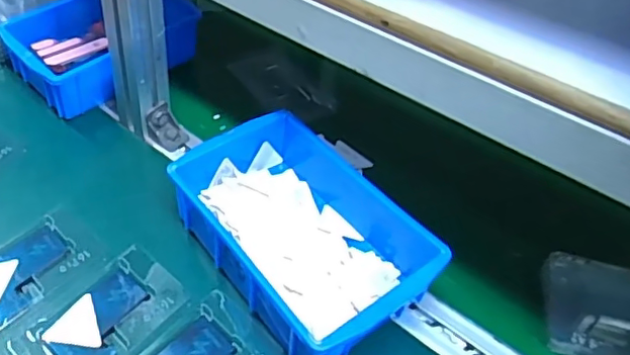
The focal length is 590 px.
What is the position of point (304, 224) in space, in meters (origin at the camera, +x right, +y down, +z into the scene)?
(-0.012, 0.038, 0.521)

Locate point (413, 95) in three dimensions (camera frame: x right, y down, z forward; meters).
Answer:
(0.063, -0.057, 0.411)

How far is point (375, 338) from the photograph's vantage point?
1.595 feet

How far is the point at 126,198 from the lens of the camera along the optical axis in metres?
0.546

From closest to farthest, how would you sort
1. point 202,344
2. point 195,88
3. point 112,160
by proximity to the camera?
point 202,344
point 112,160
point 195,88

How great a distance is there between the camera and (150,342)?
447 millimetres

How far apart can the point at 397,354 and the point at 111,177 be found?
0.982 feet

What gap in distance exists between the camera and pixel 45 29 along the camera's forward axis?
615 millimetres

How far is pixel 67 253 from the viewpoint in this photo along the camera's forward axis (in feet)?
1.582

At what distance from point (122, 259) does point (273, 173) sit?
0.539ft

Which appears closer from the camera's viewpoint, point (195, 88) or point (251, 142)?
point (251, 142)

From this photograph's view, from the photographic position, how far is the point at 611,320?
0.512m

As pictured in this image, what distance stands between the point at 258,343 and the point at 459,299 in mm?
169

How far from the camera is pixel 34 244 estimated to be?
1.587 ft

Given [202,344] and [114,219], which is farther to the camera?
[114,219]

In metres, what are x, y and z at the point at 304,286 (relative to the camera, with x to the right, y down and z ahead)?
(-0.011, 0.082, 0.473)

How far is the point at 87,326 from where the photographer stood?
0.449 metres

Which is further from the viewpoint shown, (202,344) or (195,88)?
(195,88)

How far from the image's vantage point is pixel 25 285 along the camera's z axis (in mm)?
459

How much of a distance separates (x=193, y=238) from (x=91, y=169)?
0.442 ft

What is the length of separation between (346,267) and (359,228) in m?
0.056

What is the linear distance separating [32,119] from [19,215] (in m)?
0.132

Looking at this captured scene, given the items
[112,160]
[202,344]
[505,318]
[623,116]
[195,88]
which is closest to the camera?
[623,116]
